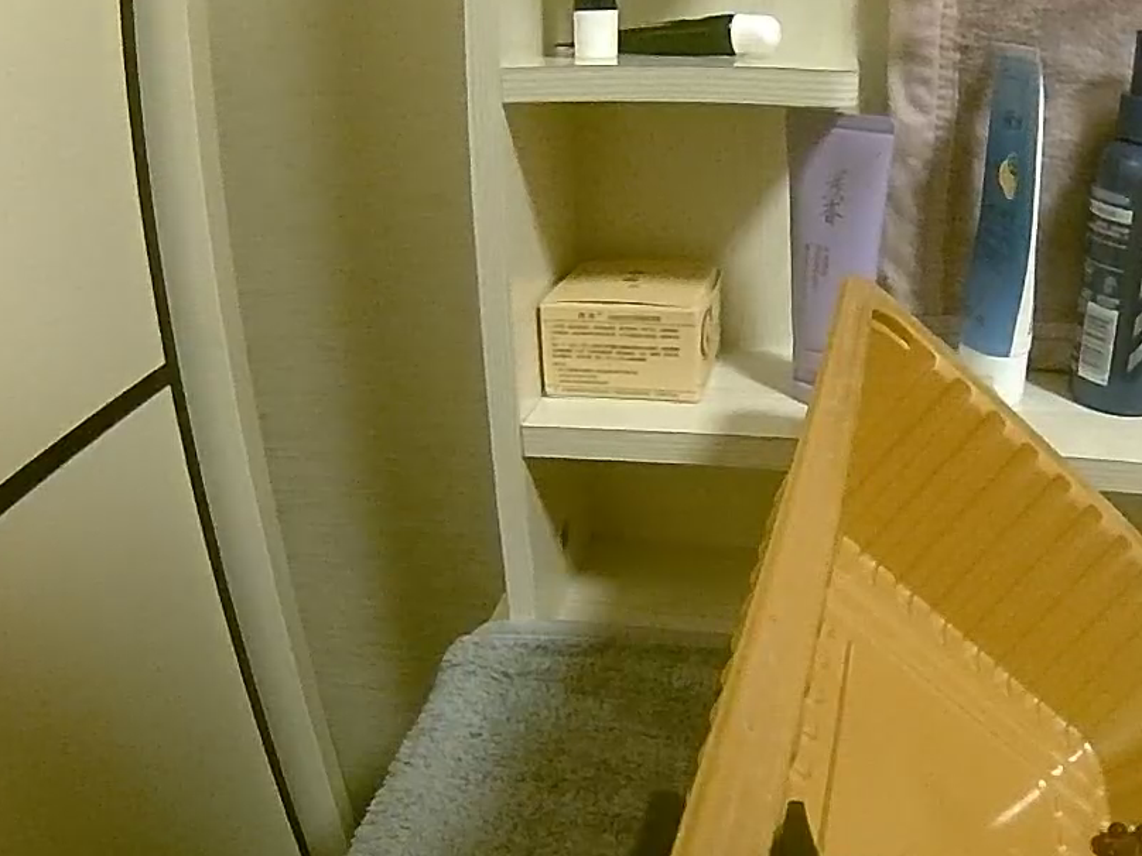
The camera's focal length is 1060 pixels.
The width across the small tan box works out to 68 millimeters.
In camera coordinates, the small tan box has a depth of 390 millimeters.
